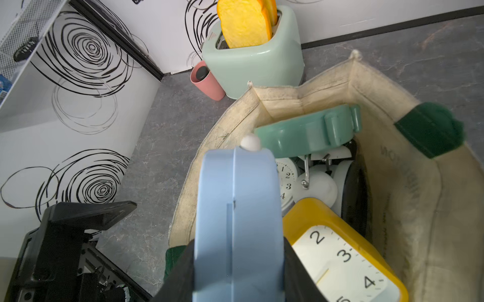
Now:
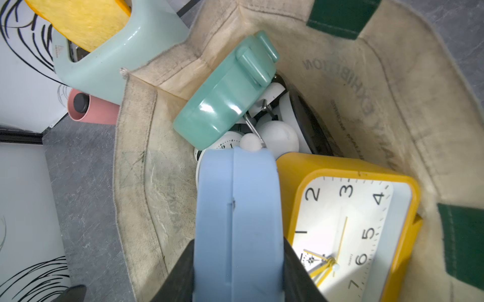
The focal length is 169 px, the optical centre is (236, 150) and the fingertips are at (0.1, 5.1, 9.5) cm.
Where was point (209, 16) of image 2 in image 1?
[322, 80]
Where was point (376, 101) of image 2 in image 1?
[420, 216]
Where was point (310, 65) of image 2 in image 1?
[385, 152]
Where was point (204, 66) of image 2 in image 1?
[298, 104]
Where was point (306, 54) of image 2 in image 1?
[386, 142]
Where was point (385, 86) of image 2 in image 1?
[432, 209]
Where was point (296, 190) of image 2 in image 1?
[305, 223]
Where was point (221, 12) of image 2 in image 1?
[332, 81]
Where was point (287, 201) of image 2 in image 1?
[294, 225]
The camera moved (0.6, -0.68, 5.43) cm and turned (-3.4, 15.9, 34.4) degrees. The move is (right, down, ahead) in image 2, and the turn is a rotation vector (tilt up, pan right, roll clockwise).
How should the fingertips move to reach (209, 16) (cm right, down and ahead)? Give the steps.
Match in image 1: (322, 80)
Lens distortion: small, but non-square pixels can throw off triangulation
Depth ≈ 13.6 cm
Right of the camera ≈ -2.2 cm
Down from the camera ≈ -10.0 cm
From the fingertips = (right, down, depth) - fingertips = (-2.2, -10.0, 13.6) - (0.1, 5.1, 9.5) = (-2.3, -15.1, 4.1) cm
Between the fingers? no
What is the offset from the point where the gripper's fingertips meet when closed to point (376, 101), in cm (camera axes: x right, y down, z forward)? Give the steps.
Match in image 1: (420, 216)
Lens distortion: small
Corrected for the turn = (420, 216) rotated by (3.4, -15.9, -34.4) degrees = (342, 114)
Shift in x = 342 - 376 = -34 px
Pixels from centre = 342 - 236 = 106 px
Depth = (focal length · move right - pixels from centre · move ahead) / shift = (169 · 0.6 - 106 · 5.43) / (-34) = (101.4 - 575.58) / (-34) = -474.18 / (-34) = 13.9 cm
Right of the camera ≈ 11.5 cm
Down from the camera ≈ -3.8 cm
From the fingertips = (right, down, depth) - fingertips = (11.5, -3.8, 13.9) - (0.1, 5.1, 9.5) = (11.4, -8.9, 4.4) cm
Between the fingers? no
